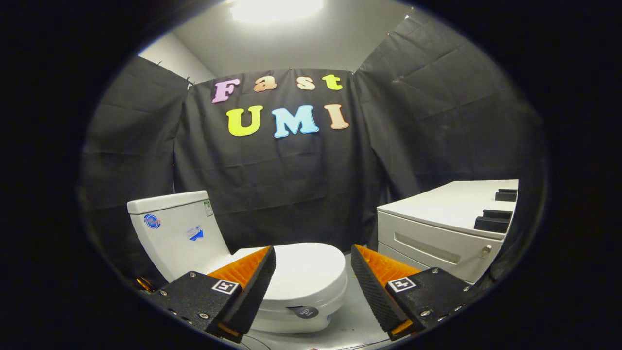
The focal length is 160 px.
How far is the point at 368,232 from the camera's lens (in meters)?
1.32

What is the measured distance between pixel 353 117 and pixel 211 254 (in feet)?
5.08

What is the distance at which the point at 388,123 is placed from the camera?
42.24 inches

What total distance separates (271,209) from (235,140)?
69.1 cm

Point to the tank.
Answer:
(175, 233)

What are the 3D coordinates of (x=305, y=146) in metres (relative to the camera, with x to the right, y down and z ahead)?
(-0.090, -0.327, 1.254)

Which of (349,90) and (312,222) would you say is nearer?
(312,222)

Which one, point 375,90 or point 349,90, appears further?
point 349,90

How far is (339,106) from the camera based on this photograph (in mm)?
1367

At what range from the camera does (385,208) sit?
43.4 cm

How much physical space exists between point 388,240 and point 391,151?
82.9 centimetres

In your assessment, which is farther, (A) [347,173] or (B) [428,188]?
(A) [347,173]

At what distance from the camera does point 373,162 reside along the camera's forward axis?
1296 mm

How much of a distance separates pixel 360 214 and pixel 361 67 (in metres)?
1.80

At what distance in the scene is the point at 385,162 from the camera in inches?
43.24

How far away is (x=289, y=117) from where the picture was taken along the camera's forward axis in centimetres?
126.6

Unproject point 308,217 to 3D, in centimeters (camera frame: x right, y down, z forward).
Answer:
(-5.9, 31.6, 118.5)

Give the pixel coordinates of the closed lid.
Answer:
(303, 272)

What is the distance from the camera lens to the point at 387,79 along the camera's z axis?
98.6 cm
